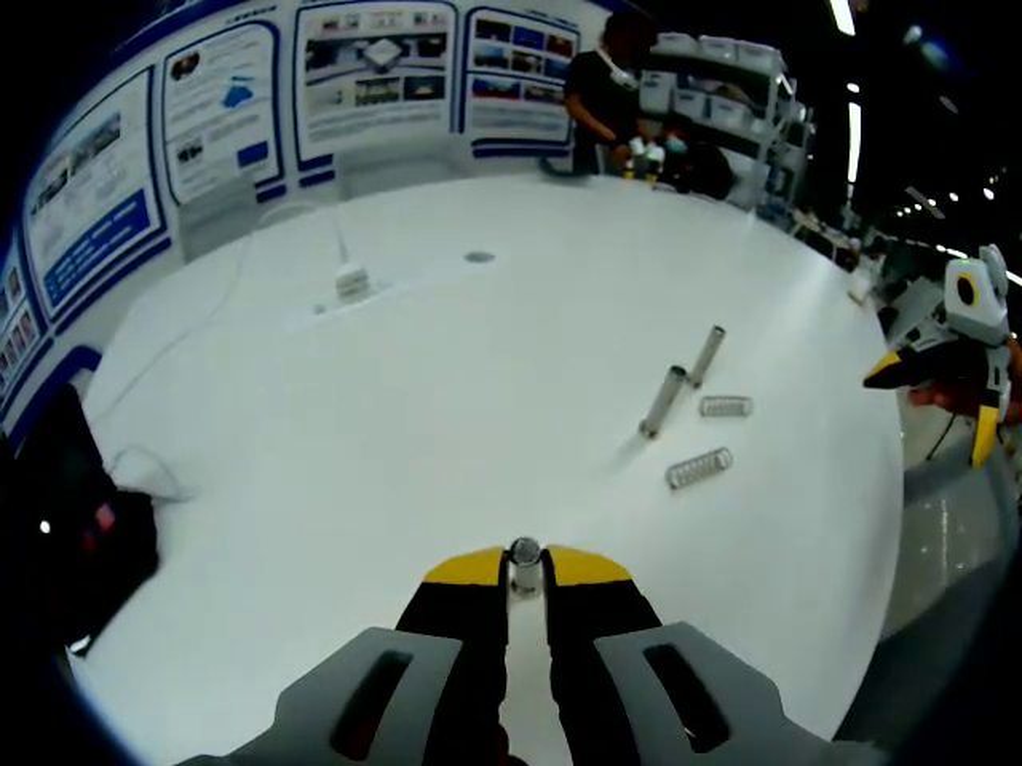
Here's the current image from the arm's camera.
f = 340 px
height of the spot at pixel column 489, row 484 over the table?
~0.0 centimetres.
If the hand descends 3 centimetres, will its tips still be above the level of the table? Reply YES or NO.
YES.
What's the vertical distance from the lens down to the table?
~17.4 centimetres.
